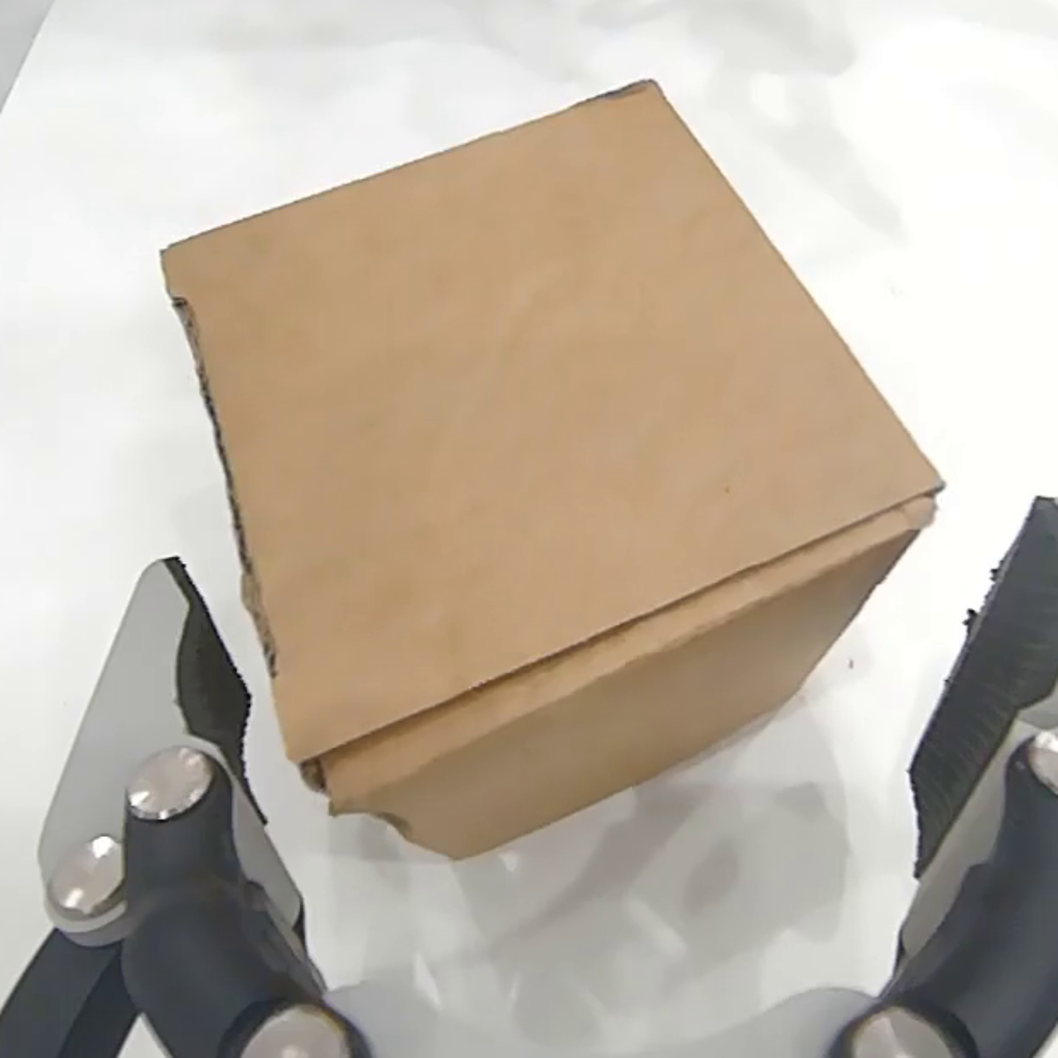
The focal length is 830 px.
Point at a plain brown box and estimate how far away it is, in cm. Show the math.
Location: (527, 465)
Edge pixels: (243, 577), (860, 364)
Size in pixels = sqrt((860 - 243)^2 + (577 - 364)^2) = 653 px
Actual size ≈ 8.0 cm
Distance from the camera = focal length * actual size / size in pixels = 830 * 8.0 / 653 = 10.2 cm
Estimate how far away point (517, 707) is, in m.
0.091
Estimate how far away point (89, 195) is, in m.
0.243
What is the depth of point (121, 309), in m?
0.224
